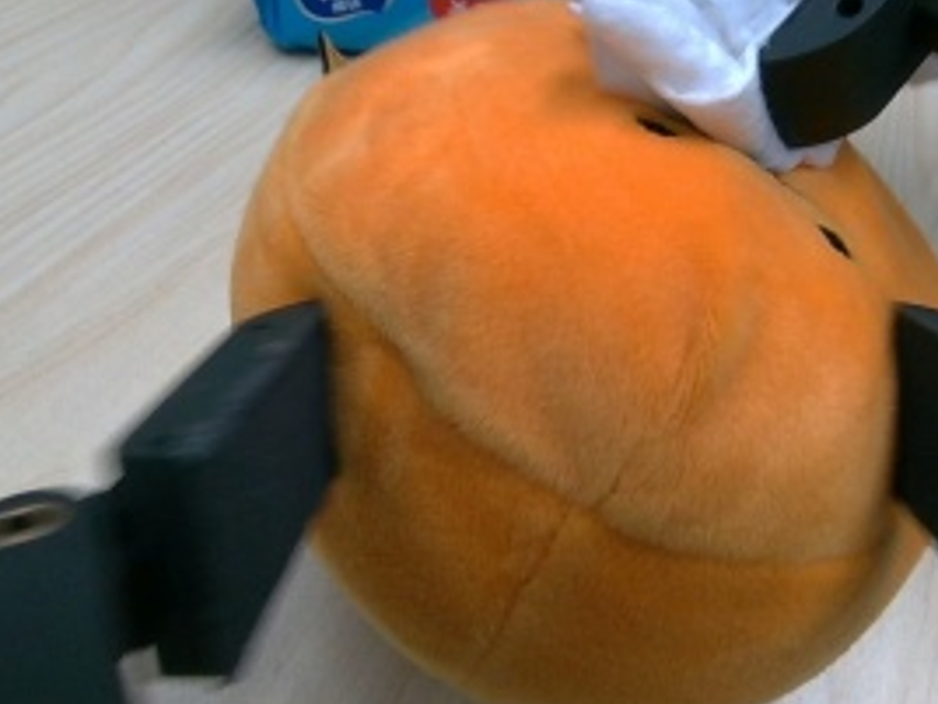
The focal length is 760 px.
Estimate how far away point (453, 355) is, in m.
0.07
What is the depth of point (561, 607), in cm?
7.7
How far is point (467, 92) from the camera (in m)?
0.08
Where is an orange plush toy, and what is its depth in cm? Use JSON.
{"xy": [614, 530], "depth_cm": 7.4}
